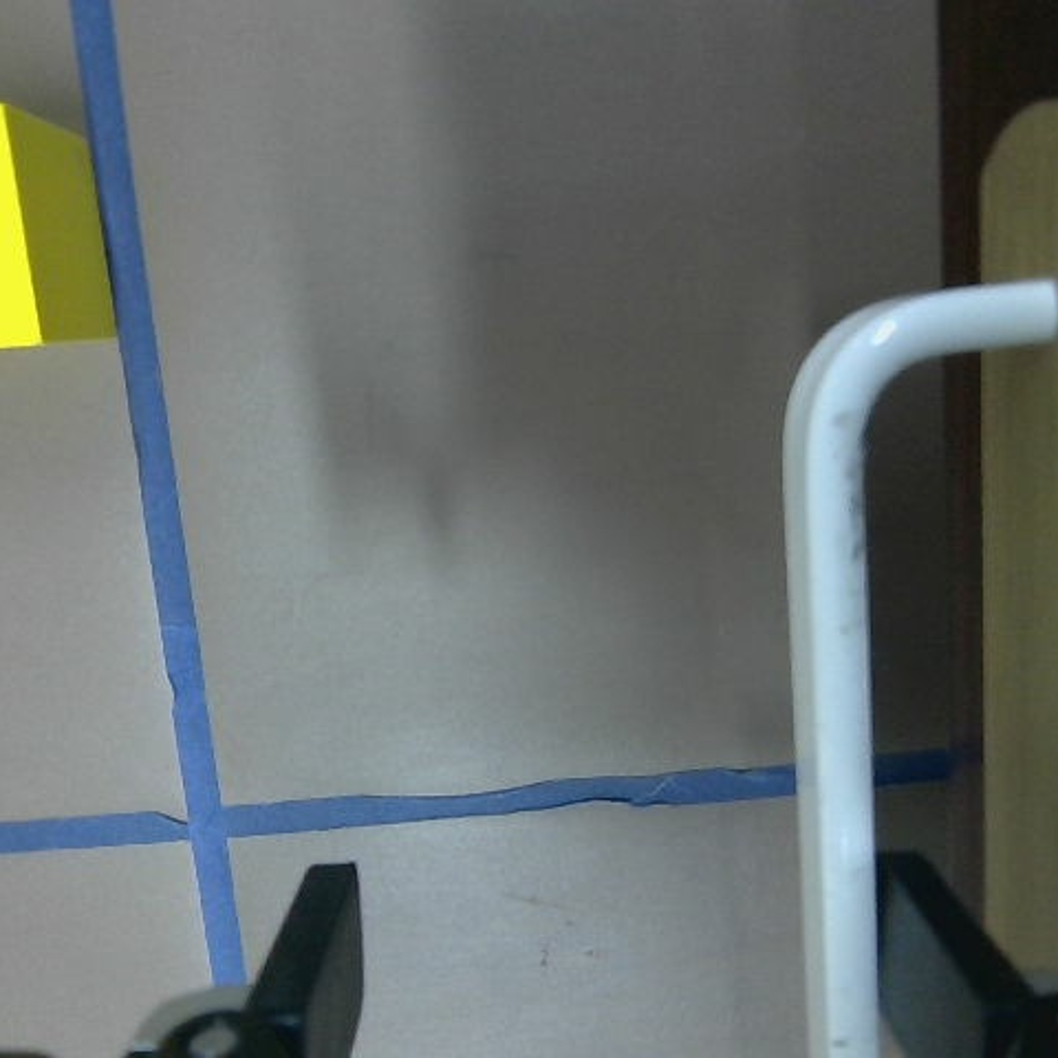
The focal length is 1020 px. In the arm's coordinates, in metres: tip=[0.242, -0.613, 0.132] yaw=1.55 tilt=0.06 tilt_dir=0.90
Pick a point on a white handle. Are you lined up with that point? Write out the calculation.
White handle: at (891, 336)
Where the gripper would land: (551, 661)
Gap right in the picture ≈ 0.037 m
Gap up in the picture ≈ 0.086 m
Picture right, in the arm's axes = (cos(yaw), sin(yaw)) = (cos(1.55), sin(1.55)) = (0.021, 1.000)
Picture up, in the arm's axes = (-sin(yaw), cos(yaw)) = (-1.000, 0.021)
Move = gap right · picture right + gap up · picture up = 0.037 · (0.021, 1.000) + 0.086 · (-1.000, 0.021) = (-0.085, 0.039) m
New position = tip + move = (0.242, -0.613) + (-0.085, 0.039) = (0.157, -0.574) m
Length of the move = √((-0.085)² + 0.039²) = 0.094 m
Lined up (within 0.02 m)? 0.094 ≥ 0.02, so no
